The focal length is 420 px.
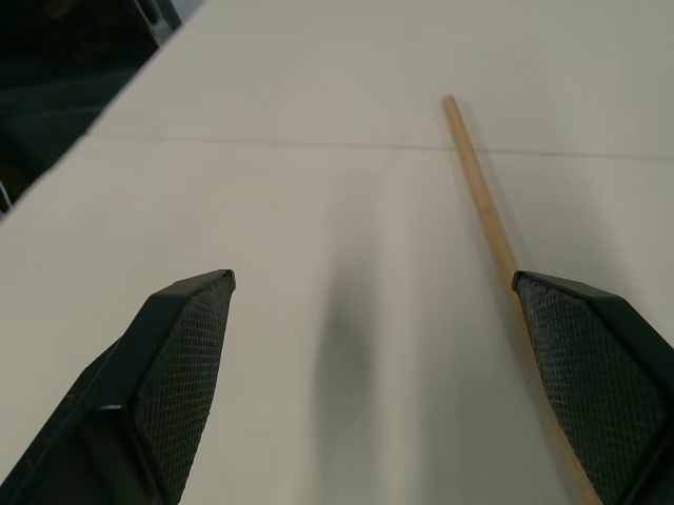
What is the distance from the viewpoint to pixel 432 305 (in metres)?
0.158

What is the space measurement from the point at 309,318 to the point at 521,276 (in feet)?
0.286

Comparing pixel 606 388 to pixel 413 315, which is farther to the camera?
pixel 413 315

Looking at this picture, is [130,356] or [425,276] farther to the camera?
[425,276]

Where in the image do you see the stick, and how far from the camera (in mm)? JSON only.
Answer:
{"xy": [486, 206], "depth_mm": 182}

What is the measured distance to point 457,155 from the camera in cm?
20.7

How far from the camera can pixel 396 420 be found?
13.5 centimetres

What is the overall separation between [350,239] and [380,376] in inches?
2.58

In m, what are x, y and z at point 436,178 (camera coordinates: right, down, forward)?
(0.048, -0.035, 0.200)

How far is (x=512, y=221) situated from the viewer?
176 millimetres

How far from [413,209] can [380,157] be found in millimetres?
42

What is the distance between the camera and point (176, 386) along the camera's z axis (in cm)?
6.8

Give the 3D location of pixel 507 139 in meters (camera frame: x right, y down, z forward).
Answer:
(0.085, -0.056, 0.207)

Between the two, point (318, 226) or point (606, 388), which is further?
point (318, 226)

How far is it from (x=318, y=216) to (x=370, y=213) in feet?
0.082

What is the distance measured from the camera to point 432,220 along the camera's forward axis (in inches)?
7.26

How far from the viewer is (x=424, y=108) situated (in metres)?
0.235

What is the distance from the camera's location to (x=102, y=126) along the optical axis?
0.994ft
